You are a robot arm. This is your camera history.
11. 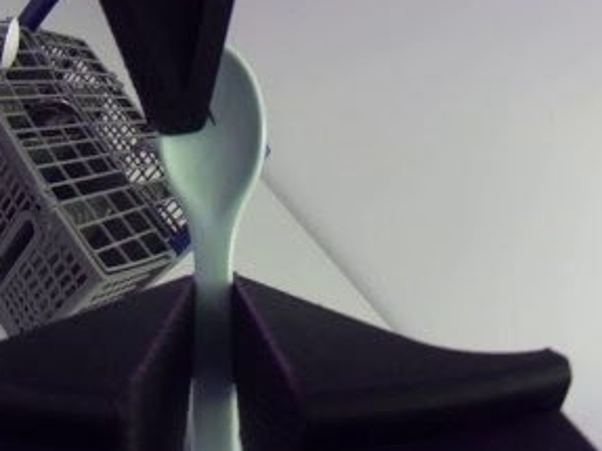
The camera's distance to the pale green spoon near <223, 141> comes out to 4.1 inches.
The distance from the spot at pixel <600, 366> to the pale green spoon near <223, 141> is 35.1 inches.
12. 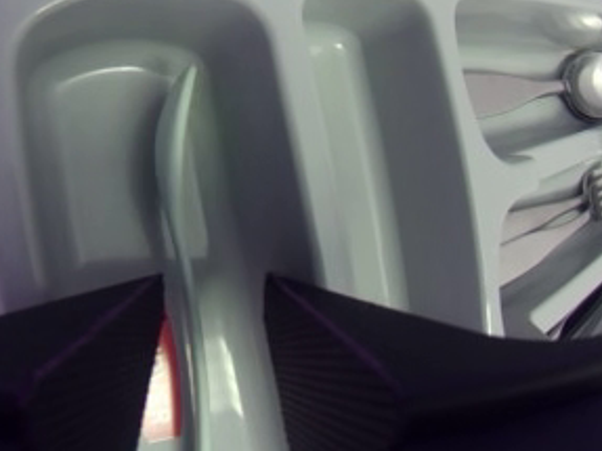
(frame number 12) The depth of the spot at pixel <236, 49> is 4.3 inches.
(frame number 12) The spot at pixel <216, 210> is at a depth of 5.0 inches.
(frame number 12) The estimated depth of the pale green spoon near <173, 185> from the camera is 4.5 inches.
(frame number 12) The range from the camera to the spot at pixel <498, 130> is 8.1 inches.
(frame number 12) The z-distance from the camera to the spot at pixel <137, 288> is 3.4 inches.
